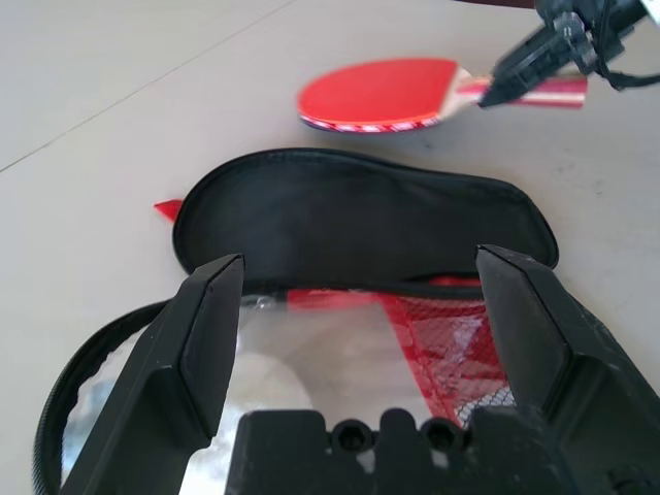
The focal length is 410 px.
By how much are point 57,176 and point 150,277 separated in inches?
6.79

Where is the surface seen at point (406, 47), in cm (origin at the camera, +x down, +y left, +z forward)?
(-28.0, -10.6, 56.6)

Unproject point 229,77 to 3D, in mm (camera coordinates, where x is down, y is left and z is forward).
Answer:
(-215, 127, 510)

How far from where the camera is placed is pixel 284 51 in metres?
0.566

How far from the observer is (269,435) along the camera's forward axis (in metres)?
0.061

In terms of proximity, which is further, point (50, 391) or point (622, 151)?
point (622, 151)

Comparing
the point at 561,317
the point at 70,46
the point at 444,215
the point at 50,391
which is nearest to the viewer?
the point at 561,317

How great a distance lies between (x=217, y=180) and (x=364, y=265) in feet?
0.509

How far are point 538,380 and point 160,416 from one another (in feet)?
0.240

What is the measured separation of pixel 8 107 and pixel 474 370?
55.8cm

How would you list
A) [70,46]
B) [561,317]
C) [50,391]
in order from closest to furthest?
1. [561,317]
2. [50,391]
3. [70,46]

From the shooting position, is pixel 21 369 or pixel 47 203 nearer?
pixel 21 369

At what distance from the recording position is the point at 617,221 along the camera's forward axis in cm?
32.2

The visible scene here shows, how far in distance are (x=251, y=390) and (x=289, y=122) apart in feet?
0.972

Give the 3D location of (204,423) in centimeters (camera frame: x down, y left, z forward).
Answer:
(3.7, 2.6, 8.5)

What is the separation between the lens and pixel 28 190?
0.361 metres

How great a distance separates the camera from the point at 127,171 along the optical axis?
379 millimetres

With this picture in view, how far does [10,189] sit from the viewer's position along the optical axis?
0.362 m

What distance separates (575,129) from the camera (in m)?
0.414

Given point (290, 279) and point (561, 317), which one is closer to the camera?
point (561, 317)

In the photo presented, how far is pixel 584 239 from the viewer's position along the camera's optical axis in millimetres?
309

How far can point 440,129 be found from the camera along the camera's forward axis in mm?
418

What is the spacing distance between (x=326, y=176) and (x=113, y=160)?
0.209 meters
